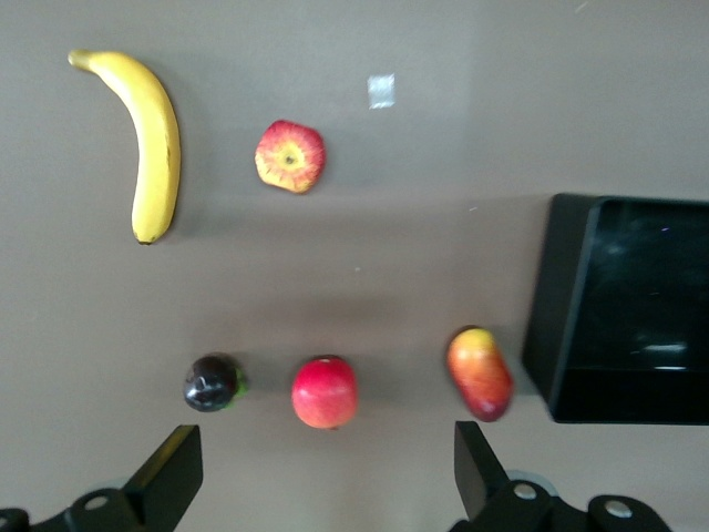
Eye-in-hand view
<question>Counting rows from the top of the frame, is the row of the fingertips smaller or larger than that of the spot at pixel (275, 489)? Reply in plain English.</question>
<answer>The row number is smaller for the fingertips.</answer>
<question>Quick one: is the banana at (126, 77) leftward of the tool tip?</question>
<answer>yes</answer>
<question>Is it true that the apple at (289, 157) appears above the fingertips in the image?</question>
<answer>Yes.</answer>
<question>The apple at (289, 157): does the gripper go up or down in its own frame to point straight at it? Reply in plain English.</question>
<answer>In the end effector's frame, the vertical direction toward the apple at (289, 157) is up.</answer>
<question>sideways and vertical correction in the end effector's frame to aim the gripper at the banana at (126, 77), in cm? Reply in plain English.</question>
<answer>The sideways and vertical offset from the gripper's axis to the banana at (126, 77) is 20.9 centimetres to the left and 22.4 centimetres up.</answer>
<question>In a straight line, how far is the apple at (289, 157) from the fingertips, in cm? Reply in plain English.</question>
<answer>Straight-line range from the fingertips to the apple at (289, 157): 29.3 centimetres.</answer>
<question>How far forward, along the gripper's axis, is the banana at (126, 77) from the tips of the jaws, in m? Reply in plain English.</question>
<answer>Only counting the approach direction, the banana at (126, 77) is forward of the fingertip plane by 0.259 metres.</answer>
